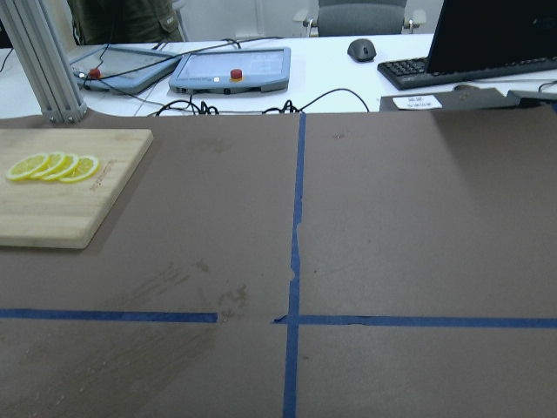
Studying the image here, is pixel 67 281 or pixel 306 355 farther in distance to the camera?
pixel 67 281

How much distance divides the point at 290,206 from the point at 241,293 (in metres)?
0.14

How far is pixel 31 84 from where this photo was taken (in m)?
0.63

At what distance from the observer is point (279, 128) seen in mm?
639

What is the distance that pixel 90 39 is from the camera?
1.57 meters

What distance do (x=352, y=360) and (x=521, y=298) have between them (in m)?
0.18

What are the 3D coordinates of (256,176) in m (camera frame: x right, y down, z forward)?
(-0.031, -0.042, 0.545)

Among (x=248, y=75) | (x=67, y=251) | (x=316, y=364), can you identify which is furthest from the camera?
(x=248, y=75)

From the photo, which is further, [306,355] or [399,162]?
[399,162]

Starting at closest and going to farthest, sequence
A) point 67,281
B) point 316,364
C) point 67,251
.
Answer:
point 316,364 < point 67,281 < point 67,251

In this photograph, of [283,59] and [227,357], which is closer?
[227,357]

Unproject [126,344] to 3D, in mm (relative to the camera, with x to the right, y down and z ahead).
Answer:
(-137, 122, 360)

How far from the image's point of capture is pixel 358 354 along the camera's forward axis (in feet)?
1.12

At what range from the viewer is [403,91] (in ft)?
3.09

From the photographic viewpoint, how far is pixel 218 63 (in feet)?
3.47

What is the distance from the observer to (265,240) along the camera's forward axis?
17.71 inches

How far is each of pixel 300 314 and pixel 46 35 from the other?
21.47 inches

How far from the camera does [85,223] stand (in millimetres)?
461

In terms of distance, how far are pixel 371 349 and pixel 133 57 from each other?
41.48 inches

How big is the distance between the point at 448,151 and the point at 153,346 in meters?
0.45

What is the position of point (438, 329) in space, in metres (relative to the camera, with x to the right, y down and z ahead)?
(0.140, 0.108, 0.356)

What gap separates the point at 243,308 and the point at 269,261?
0.205 feet

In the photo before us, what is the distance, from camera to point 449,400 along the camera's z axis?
1.014ft
